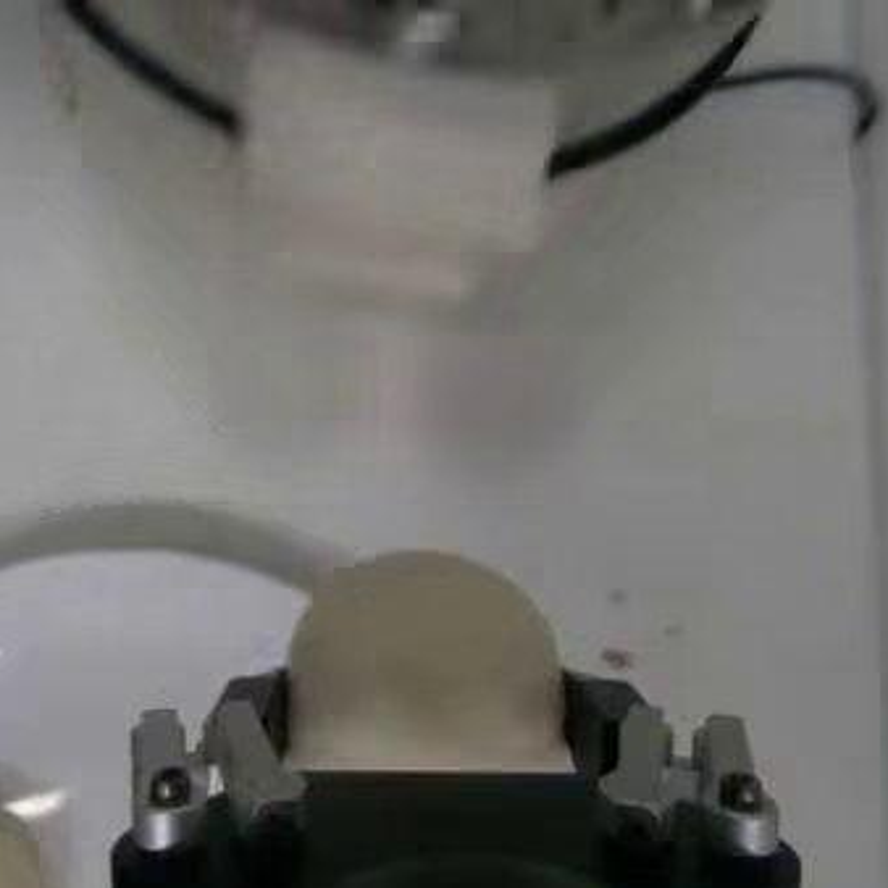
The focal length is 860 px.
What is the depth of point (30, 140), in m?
0.405
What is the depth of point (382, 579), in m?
0.226
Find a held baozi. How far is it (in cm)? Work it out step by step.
Pixel: (424, 652)
Opposite edges: (287, 660), (560, 660)
Size in pixels = 560 - 287 = 273 px
Physical size ~ 7.1 cm
Distance = focal length * physical size / size in pixels = 860 * 7.1 / 273 = 22.4 cm
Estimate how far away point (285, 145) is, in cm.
21.6
